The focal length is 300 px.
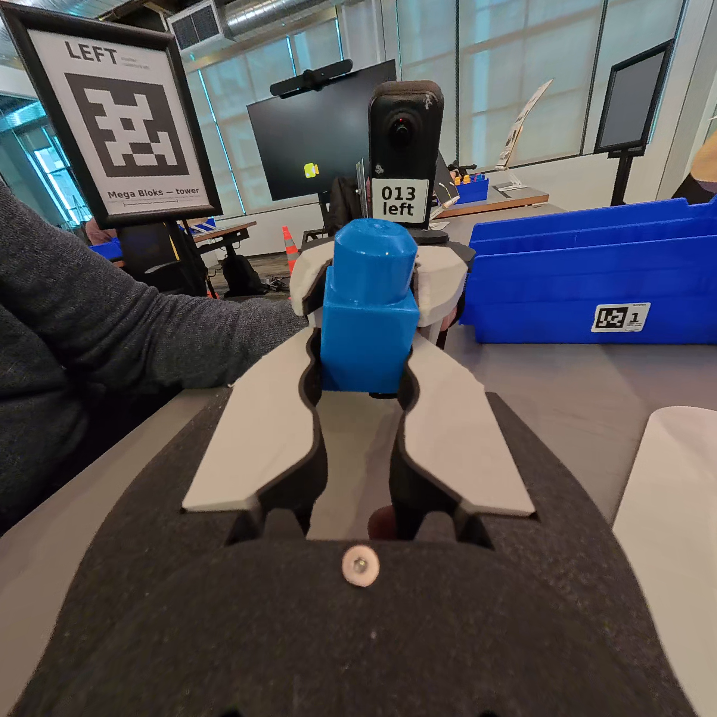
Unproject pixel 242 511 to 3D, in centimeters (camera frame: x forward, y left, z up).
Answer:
(6.1, 2.3, -3.1)

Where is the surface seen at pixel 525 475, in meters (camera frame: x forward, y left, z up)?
(0.068, -0.038, -0.027)

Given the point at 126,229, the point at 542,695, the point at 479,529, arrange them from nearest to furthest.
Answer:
1. the point at 542,695
2. the point at 479,529
3. the point at 126,229

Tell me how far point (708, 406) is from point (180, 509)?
335 mm

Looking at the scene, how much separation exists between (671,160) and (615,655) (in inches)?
221.65

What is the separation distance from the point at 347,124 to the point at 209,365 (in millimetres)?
3804

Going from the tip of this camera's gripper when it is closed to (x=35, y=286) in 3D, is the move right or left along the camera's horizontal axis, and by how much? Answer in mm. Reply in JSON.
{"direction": "left", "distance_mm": 288}

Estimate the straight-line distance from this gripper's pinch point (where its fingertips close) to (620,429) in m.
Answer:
0.211

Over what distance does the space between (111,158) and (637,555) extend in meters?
0.882

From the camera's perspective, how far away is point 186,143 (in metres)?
0.644

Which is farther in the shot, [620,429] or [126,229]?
[126,229]

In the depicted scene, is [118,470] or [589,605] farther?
[118,470]

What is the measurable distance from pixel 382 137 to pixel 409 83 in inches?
1.13

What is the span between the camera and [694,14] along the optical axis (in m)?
3.030

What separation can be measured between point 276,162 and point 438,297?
4.282 m

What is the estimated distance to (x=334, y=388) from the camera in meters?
0.118

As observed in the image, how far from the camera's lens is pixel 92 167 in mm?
559

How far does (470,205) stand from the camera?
5.404 feet

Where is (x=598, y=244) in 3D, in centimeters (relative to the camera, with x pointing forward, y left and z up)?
(42.0, -33.4, 15.9)

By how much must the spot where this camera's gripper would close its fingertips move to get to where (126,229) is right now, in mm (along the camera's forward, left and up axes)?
(1667, 1397, 763)

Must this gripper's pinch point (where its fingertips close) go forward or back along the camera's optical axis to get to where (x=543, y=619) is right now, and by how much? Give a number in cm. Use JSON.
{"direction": "back", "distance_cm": 9.9}

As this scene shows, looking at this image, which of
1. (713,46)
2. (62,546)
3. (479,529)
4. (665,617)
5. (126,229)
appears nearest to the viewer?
(479,529)

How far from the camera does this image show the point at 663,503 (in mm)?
166

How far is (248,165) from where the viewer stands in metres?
4.861

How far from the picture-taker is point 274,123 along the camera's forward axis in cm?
338.6

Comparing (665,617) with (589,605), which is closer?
(589,605)

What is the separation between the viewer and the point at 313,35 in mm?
3838
